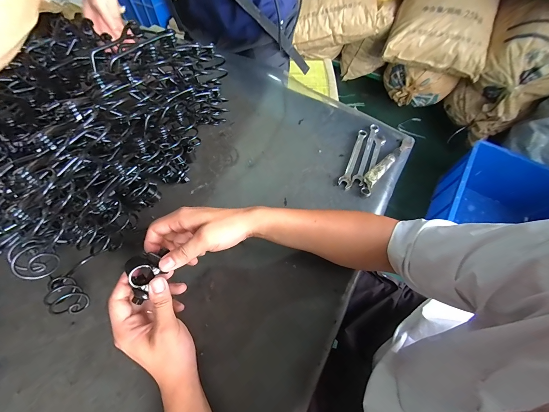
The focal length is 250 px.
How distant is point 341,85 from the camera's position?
1637 mm

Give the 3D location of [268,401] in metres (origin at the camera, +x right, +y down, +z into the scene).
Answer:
(-0.009, 0.270, 0.341)

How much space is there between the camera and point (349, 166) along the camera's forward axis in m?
0.512

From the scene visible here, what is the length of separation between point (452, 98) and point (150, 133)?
1497mm

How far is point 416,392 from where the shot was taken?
1.289ft

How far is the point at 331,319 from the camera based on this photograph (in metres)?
0.391

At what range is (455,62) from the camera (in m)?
1.131

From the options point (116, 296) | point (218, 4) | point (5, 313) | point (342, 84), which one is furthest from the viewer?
point (342, 84)

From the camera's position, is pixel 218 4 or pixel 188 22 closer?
pixel 218 4

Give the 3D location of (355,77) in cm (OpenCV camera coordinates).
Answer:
(49.8, -78.8, 152.0)

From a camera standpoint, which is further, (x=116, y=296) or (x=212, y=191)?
(x=212, y=191)

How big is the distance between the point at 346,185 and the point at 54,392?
557mm

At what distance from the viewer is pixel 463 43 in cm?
110.1

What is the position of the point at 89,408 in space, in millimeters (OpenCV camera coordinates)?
(-248, 271, 330)

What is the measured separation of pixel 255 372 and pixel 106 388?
0.206 m

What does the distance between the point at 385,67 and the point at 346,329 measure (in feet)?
4.708

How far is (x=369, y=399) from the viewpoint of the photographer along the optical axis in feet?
1.315

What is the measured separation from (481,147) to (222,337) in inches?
50.92

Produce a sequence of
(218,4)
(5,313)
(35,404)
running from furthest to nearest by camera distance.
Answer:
(218,4)
(5,313)
(35,404)

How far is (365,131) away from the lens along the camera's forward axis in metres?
0.552

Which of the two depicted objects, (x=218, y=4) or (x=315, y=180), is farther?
(x=218, y=4)

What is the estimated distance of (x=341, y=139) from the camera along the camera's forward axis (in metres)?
0.551

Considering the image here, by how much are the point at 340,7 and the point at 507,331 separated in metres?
1.473
